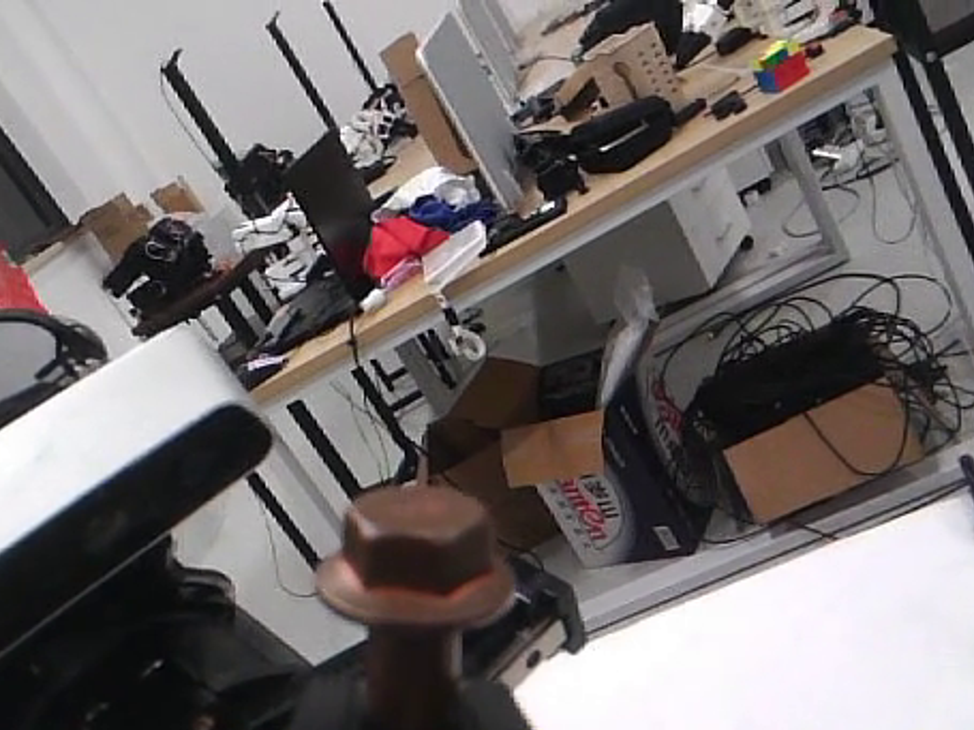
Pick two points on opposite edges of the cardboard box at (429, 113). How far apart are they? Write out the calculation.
Physical span ≈ 26.0 cm
Edge pixels: (396, 42), (457, 171)
Span in pixels = √((457 − 396)² + (171 − 42)²) = 143 px
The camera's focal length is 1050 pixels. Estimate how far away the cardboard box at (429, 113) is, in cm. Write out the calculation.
Depth = focal length × physical span / span in pixels = 1050 × 26.0 / 143 = 190.9 cm
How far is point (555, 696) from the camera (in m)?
0.69
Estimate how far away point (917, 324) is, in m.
2.17
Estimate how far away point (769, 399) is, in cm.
197.9
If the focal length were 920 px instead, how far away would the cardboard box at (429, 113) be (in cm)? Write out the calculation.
Depth = focal length × physical span / span in pixels = 920 × 26.0 / 143 = 167.3 cm
